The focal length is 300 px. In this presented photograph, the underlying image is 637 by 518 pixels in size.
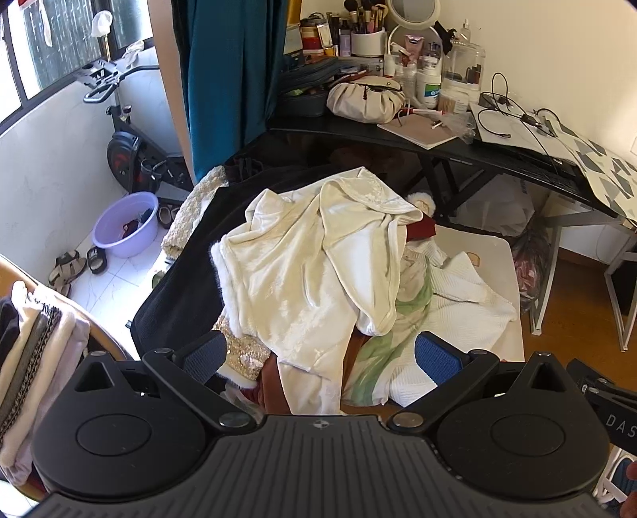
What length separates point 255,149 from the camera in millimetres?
770

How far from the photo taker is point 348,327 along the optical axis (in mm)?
516

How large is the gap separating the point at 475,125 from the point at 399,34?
49.6cm

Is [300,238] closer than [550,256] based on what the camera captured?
Yes

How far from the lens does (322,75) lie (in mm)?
762

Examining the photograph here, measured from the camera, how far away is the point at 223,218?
629 millimetres

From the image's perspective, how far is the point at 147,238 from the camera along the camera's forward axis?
1437mm

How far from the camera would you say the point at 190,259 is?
1.945 ft

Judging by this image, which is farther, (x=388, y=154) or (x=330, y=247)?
(x=388, y=154)

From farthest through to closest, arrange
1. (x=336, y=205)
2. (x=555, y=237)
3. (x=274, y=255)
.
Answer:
(x=555, y=237) > (x=336, y=205) > (x=274, y=255)

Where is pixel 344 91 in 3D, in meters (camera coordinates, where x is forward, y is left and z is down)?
(0.760, -0.072, -0.493)

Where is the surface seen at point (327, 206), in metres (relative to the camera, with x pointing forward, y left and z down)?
(0.648, -0.018, -0.122)

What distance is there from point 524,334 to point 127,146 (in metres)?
2.233

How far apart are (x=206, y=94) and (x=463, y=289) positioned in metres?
0.794

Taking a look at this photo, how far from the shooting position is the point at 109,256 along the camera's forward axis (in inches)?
55.89

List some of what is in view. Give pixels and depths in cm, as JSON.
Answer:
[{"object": "exercise bike", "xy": [127, 152], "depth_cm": 135.4}, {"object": "cream velvet garment", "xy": [303, 263], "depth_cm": 56.5}, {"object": "teal curtain", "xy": [231, 80], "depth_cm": 62.7}, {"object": "black cloth", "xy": [179, 295], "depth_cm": 57.5}, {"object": "purple basin", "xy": [126, 223], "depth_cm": 155.4}]

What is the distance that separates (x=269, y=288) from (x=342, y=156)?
791 millimetres

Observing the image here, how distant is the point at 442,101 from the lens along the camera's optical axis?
2.786ft
